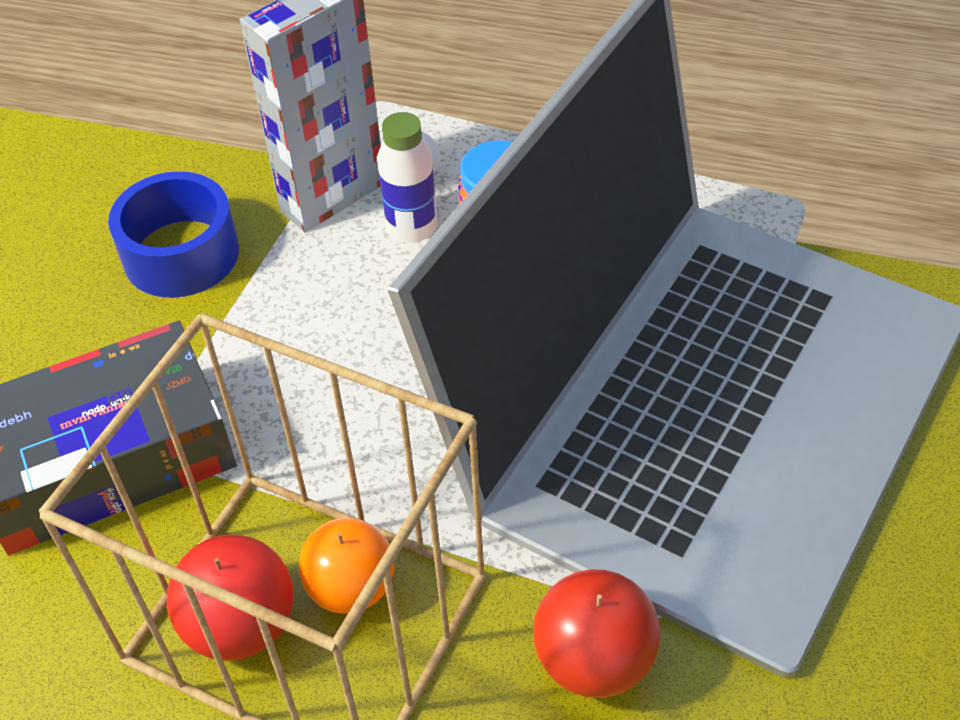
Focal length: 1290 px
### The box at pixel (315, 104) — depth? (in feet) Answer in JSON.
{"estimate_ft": 3.2}

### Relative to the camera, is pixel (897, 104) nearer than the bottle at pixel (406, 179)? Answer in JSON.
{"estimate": false}

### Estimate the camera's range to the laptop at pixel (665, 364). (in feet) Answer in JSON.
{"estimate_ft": 3.1}

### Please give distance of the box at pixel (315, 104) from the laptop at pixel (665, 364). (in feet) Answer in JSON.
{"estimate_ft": 1.1}

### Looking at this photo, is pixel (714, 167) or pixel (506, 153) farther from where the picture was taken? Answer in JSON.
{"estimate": "pixel (714, 167)"}

